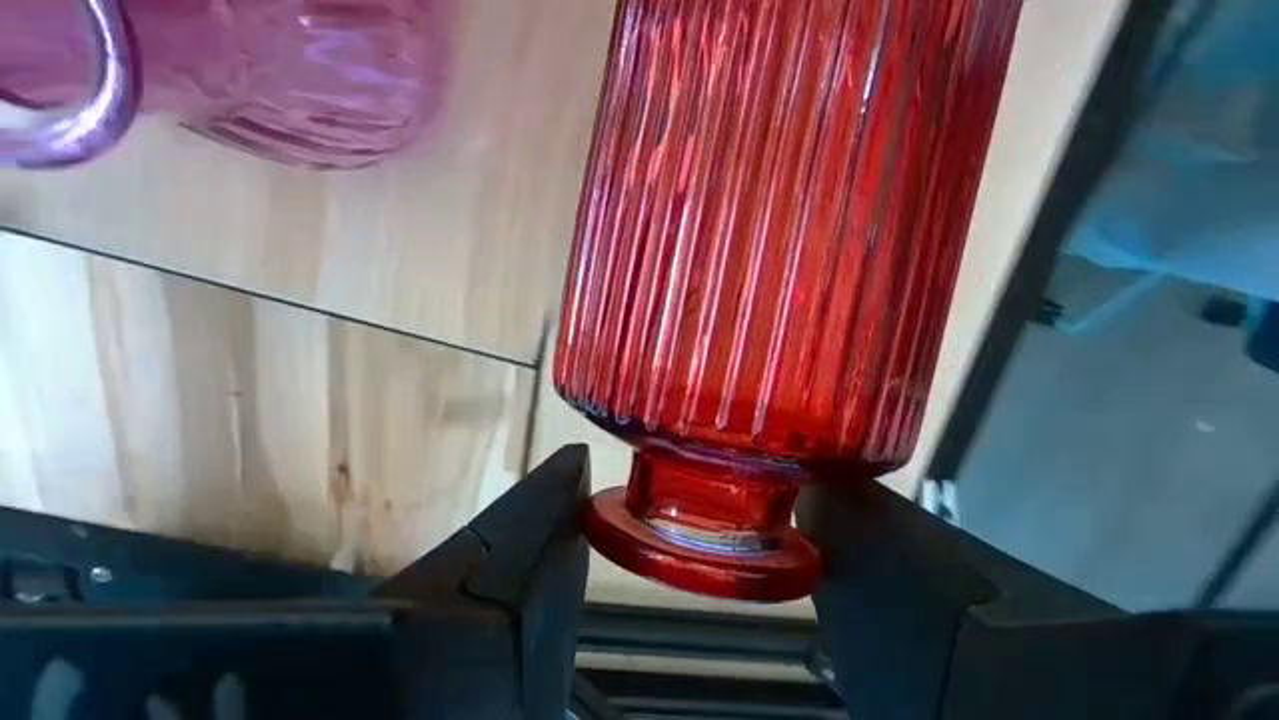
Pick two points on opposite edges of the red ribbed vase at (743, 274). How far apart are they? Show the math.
Actual size ~ 5.1 cm
Endpoints: (573, 242), (946, 314)
Size in the image = sqrt((946 - 573)**2 + (314 - 242)**2) = 380 px
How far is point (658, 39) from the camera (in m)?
0.082
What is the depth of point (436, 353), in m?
0.306
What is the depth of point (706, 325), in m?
0.078
